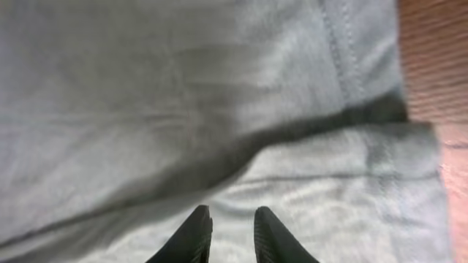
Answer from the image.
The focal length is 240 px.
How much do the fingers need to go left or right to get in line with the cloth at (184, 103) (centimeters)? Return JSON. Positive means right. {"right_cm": -2.2}
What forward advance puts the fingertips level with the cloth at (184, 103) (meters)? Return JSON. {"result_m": 0.035}
